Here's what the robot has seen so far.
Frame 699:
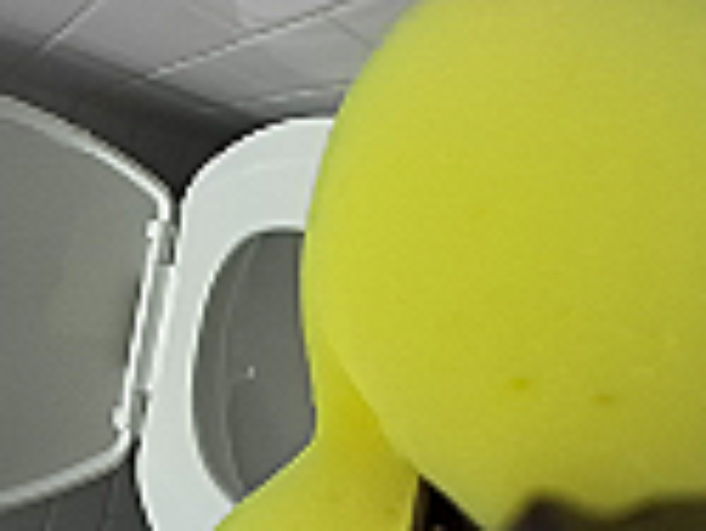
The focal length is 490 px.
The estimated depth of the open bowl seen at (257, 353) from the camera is 501 millimeters.
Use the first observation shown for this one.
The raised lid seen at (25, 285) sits 490 millimeters from the camera.
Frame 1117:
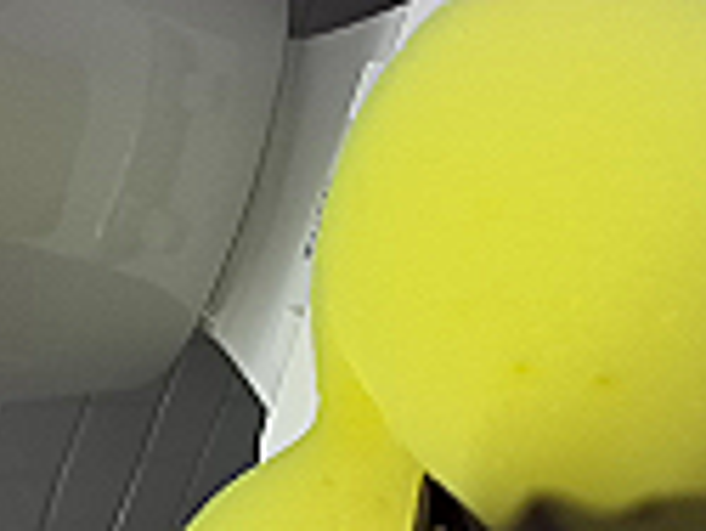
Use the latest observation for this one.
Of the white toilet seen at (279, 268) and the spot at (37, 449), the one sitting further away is the spot at (37, 449).
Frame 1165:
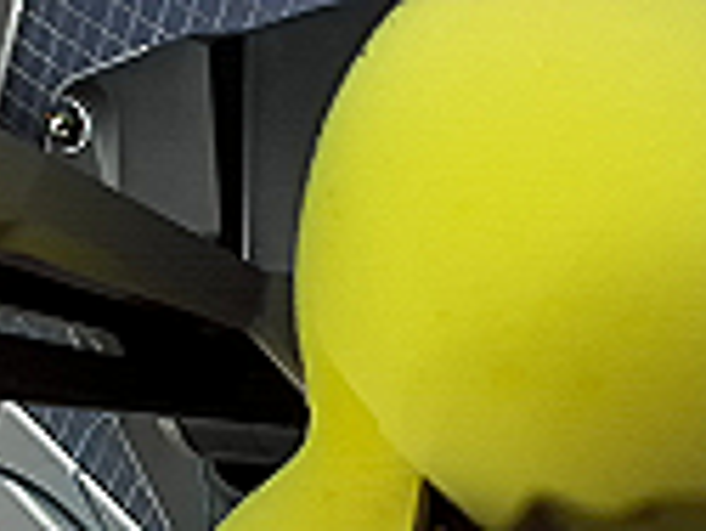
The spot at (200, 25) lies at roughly 785 millimeters from the camera.
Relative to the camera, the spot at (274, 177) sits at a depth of 461 millimeters.
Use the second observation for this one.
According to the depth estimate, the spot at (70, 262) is 299 millimeters from the camera.
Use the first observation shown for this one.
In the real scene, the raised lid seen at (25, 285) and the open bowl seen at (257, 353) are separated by 226 millimeters, point to point.
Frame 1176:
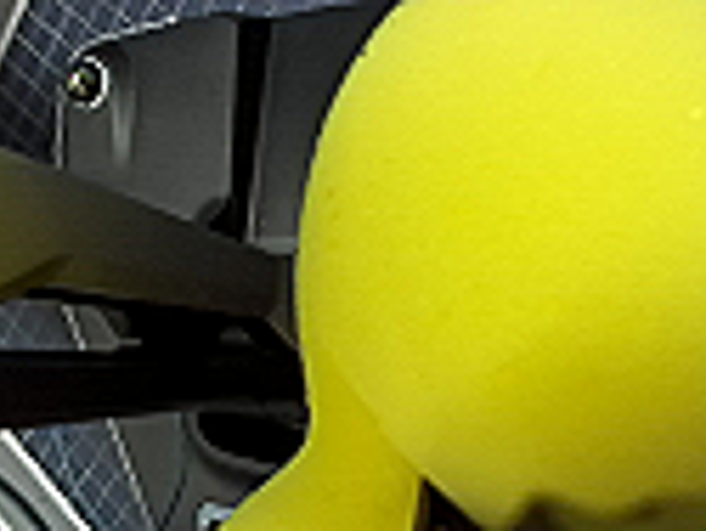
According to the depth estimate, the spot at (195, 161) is 482 millimeters from the camera.
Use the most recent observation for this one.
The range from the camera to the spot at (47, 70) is 958 millimeters.
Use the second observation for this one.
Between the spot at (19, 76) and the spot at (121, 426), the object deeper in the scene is the spot at (121, 426).
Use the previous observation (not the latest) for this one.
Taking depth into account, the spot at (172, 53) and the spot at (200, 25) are 366 millimeters apart.
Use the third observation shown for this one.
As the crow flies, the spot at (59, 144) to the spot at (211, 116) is 177 millimeters.
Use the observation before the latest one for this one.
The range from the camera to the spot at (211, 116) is 454 millimeters.
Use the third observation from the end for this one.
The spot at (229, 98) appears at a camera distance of 313 millimeters.
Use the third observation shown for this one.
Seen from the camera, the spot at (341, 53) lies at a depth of 439 millimeters.
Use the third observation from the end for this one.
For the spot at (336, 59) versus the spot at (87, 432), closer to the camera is the spot at (336, 59).
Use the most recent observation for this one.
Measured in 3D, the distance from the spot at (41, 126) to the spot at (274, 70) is 688 millimeters.
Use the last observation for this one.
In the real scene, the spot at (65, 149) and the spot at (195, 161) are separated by 168 millimeters, point to point.
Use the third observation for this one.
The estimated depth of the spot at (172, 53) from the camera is 472 millimeters.
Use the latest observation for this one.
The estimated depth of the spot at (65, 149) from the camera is 544 millimeters.
